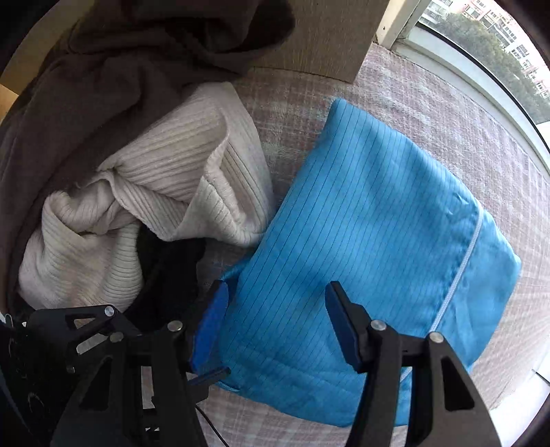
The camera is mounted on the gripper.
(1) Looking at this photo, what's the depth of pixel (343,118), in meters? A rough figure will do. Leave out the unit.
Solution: 0.12
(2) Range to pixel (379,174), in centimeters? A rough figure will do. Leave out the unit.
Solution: 12
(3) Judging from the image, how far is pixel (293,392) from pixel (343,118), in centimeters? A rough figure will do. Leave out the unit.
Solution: 18
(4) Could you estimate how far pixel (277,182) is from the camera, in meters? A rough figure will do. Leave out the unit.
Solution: 0.14
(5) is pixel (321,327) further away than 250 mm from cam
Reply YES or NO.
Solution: NO.
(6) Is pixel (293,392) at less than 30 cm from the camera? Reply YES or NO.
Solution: YES.
